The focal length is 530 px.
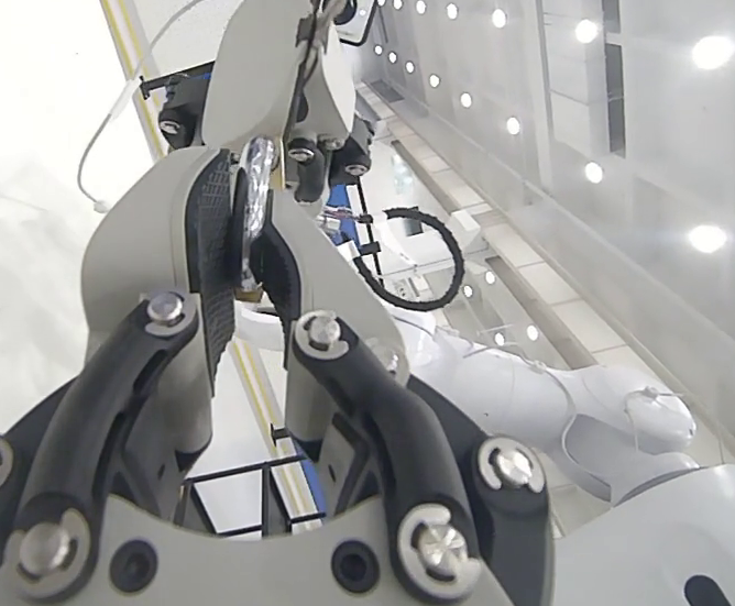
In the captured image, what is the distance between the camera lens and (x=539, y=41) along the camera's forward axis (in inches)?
364.53

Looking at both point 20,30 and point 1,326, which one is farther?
point 20,30

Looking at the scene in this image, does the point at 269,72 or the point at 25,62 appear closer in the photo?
the point at 269,72

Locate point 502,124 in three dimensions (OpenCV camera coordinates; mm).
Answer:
(2650, -3472, 10536)

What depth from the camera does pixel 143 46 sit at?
8.704 ft

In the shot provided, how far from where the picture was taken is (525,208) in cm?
1021.3

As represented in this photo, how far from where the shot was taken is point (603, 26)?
8.842m

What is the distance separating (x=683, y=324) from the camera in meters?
9.118

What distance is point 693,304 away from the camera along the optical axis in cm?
908.2

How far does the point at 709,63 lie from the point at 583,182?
2.688m

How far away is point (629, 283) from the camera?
942.9 centimetres

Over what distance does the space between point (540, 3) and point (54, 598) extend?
11.071m

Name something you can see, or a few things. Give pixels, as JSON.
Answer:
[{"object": "small silver key", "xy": [253, 199]}]

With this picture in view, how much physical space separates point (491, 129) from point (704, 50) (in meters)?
3.705

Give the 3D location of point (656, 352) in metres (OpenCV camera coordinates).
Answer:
(4.560, 0.735, 9.603)

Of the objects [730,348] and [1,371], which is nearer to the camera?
[1,371]

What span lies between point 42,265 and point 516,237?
1019.9 cm

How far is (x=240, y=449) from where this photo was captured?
12.085ft
